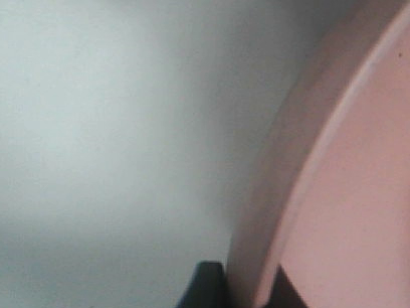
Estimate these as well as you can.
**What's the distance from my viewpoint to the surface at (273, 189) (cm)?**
9.4

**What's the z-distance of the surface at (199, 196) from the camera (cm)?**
22.9

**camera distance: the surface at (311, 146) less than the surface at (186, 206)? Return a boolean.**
true

